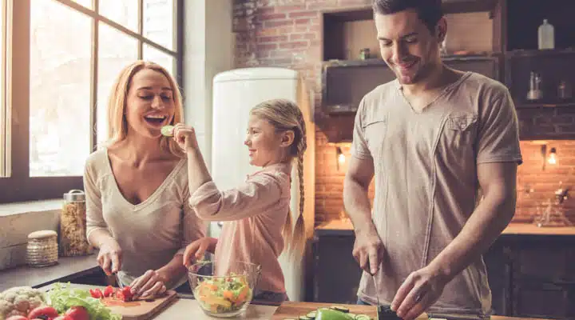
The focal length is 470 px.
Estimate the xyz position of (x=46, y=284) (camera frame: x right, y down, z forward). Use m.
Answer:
(-0.85, 0.44, 1.67)

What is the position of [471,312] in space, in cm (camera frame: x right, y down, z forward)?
(51, 42, 130)

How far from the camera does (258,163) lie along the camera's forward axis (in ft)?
5.18

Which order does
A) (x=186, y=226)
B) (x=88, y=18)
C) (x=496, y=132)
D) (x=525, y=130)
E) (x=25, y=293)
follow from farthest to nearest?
(x=525, y=130)
(x=88, y=18)
(x=186, y=226)
(x=496, y=132)
(x=25, y=293)

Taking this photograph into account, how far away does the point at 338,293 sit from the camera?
11.0 feet

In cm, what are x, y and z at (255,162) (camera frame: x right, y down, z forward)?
(-11, 1, 159)

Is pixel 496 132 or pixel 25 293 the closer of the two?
pixel 25 293

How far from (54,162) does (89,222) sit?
1092 mm

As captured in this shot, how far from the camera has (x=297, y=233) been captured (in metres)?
1.74

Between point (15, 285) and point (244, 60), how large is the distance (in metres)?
2.98

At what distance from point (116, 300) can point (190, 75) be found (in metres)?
2.83

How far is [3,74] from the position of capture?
2197mm

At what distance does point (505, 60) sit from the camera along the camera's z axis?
3.33 meters

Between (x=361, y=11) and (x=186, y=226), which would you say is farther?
(x=361, y=11)

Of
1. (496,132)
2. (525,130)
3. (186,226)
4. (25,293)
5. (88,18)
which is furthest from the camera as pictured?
(525,130)

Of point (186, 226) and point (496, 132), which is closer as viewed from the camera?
point (496, 132)

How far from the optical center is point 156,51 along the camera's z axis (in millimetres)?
3605

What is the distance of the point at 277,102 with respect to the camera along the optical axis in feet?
5.23

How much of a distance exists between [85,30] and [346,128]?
2.13 meters

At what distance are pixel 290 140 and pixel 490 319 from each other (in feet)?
2.58

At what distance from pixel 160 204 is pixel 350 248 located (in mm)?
2051

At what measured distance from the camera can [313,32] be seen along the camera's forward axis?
408 cm

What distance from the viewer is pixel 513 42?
11.7ft
